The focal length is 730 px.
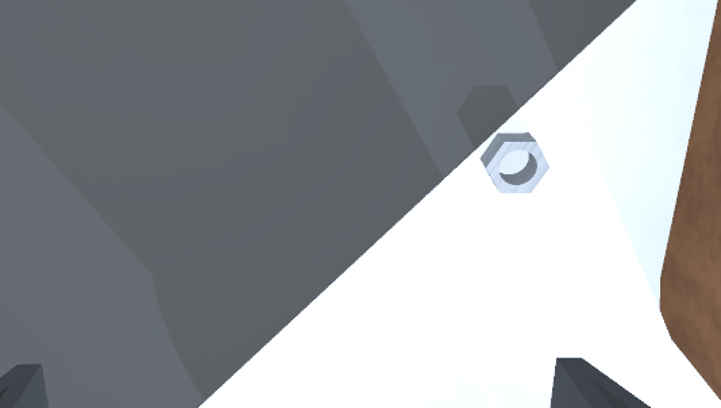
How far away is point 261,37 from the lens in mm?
166

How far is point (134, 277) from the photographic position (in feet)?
0.620

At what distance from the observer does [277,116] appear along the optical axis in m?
0.174

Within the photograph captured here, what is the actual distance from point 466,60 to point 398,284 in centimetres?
6.1

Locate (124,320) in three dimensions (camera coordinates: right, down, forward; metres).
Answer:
(-0.064, 0.032, 0.194)

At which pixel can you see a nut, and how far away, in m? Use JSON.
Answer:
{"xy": [524, 176], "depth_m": 0.181}

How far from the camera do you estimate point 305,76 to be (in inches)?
6.72

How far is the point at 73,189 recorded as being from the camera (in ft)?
0.584

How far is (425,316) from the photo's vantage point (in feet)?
0.654

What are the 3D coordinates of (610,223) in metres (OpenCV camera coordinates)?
(0.062, 0.005, 0.191)

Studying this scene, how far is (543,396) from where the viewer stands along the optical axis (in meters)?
0.212

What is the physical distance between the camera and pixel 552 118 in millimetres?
179
